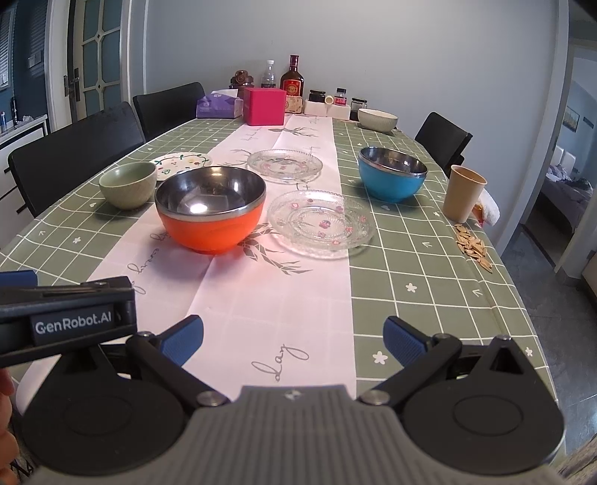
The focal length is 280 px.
closer: the blue bowl at (392, 177) or the green bowl at (129, 185) = the green bowl
front-most of the white bowl at (377, 119), the paper cup at (463, 194) = the paper cup
pixel (66, 202) distance from the white bowl at (377, 119) = 0.926 metres
depth reading for pixel (332, 178) = 0.524 metres
pixel (66, 202) vs pixel (435, 83) farther = pixel (435, 83)
which farther pixel (296, 109) vs pixel (230, 108) = pixel (296, 109)
